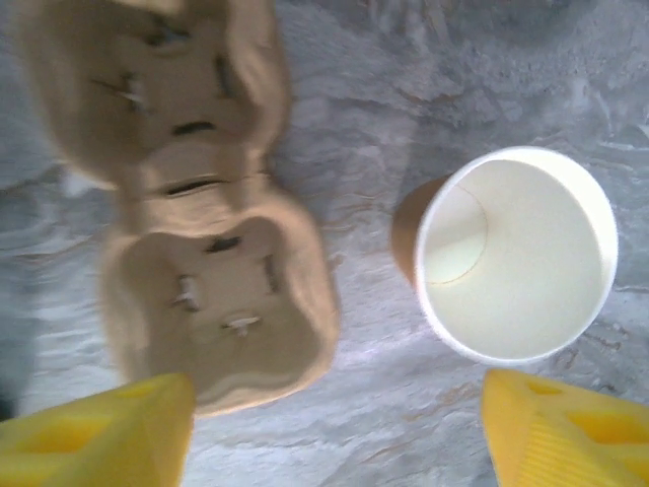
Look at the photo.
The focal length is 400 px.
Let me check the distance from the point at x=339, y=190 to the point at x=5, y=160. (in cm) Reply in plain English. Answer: Close to 18.5 cm.
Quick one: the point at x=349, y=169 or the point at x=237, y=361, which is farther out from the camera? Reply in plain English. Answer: Probably the point at x=349, y=169.
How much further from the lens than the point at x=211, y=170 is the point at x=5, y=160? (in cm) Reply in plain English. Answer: Close to 4.4 cm.
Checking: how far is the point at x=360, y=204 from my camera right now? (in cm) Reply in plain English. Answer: Roughly 24.1 cm from the viewpoint.
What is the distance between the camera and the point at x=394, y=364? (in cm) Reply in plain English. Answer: 25.7 cm.
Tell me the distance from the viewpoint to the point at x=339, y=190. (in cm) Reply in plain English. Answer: 23.9 cm or so.
